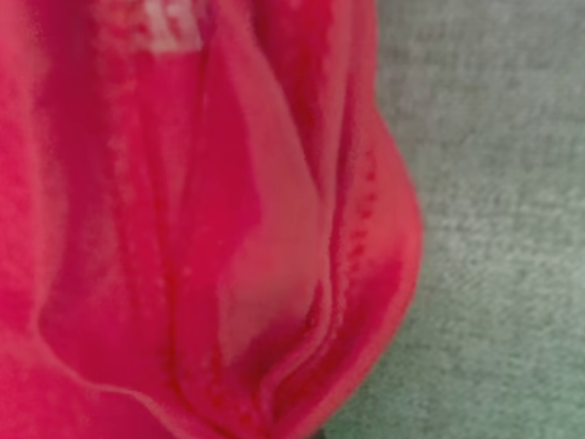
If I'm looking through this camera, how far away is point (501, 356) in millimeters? 82
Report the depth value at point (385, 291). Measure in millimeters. 82
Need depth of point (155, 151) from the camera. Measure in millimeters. 88
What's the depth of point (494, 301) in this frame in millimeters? 82
